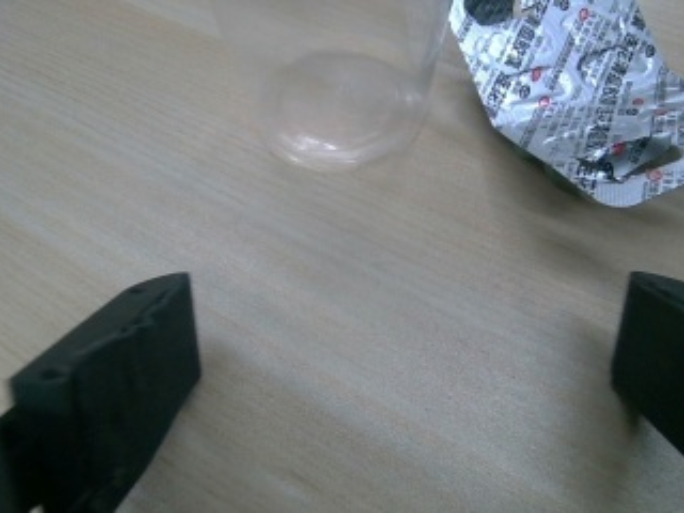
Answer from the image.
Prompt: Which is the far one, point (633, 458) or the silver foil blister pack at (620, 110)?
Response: Between point (633, 458) and the silver foil blister pack at (620, 110), the more distant from the lens is the silver foil blister pack at (620, 110).

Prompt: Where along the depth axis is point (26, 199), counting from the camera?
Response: Along the camera's viewing axis, point (26, 199) is 4.8 inches out.

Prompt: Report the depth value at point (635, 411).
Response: The camera sees point (635, 411) at a depth of 3.6 inches.

